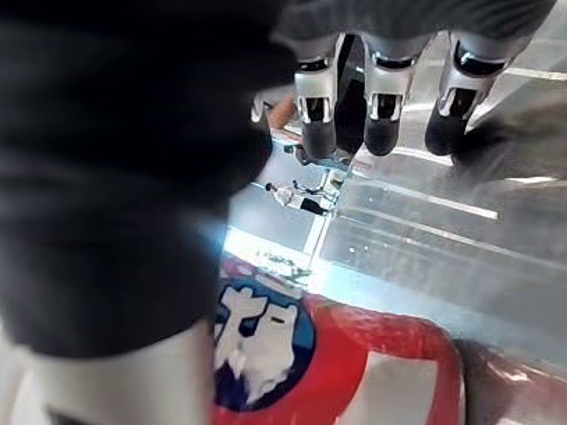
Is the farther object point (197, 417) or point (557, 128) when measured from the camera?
point (557, 128)

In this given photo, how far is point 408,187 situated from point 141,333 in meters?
0.153

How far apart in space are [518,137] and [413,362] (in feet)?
0.254

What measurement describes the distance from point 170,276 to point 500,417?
0.086 metres

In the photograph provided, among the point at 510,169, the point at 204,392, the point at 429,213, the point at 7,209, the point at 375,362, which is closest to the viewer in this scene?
the point at 7,209

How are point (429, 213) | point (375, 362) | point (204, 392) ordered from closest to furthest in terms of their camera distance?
point (204, 392) < point (375, 362) < point (429, 213)

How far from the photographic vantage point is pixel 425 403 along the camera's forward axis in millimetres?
92

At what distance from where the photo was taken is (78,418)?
6.6 centimetres

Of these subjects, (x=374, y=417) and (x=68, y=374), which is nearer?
(x=68, y=374)

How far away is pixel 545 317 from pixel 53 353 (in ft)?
0.352

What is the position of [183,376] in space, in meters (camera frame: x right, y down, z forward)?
(-0.016, 0.027, 0.069)

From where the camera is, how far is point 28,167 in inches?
1.99

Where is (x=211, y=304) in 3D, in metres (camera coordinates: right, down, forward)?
(-0.012, 0.015, 0.070)

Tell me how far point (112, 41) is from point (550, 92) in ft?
0.387

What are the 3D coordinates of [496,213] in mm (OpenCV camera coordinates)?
(67, 0, 128)

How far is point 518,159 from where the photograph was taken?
0.123 meters

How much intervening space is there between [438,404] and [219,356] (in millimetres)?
51

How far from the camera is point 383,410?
9.1cm

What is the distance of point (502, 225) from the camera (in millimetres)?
125

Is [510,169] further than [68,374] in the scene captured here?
Yes

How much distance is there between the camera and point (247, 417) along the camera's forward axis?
0.088 metres

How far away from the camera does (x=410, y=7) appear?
6.8cm

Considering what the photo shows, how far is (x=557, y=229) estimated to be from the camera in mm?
105
